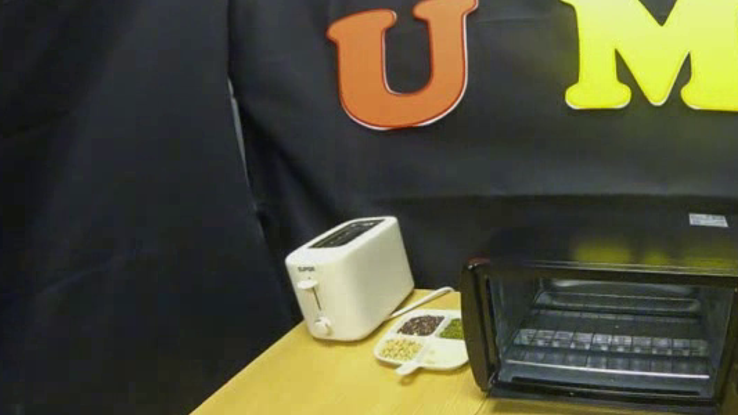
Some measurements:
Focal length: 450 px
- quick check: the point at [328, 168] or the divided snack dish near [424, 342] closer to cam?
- the divided snack dish near [424, 342]
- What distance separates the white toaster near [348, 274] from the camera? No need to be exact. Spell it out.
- sixty-two centimetres
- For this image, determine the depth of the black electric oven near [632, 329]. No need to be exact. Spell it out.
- forty-three centimetres
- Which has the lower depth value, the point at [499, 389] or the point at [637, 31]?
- the point at [499, 389]
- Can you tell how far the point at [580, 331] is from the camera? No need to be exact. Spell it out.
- forty-six centimetres
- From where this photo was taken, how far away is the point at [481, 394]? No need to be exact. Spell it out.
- forty-six centimetres
